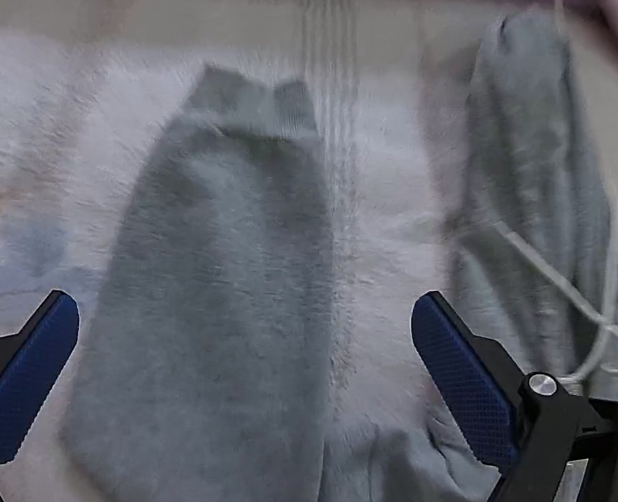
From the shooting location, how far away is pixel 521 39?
303mm

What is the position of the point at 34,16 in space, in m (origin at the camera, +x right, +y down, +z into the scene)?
(-0.257, -0.215, 0.283)

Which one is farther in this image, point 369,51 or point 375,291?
point 369,51

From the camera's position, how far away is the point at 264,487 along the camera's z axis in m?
0.232

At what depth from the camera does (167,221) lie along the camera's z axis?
0.262 meters

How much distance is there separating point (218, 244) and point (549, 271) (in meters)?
0.245

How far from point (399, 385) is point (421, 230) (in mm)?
105

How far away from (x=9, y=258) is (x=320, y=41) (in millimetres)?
294

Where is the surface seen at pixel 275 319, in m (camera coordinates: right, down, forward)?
(-0.020, 0.043, 0.258)

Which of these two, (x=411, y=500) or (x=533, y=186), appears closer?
(x=411, y=500)

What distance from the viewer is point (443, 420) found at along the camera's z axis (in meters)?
0.252

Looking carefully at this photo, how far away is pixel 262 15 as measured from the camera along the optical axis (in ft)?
1.012

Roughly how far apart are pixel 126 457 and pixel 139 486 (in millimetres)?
22

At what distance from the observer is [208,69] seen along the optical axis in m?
0.290

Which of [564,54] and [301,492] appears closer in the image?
[301,492]

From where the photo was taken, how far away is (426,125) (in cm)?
30.1

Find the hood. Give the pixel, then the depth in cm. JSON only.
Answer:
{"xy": [530, 147], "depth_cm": 30.4}

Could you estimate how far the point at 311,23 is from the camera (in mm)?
312
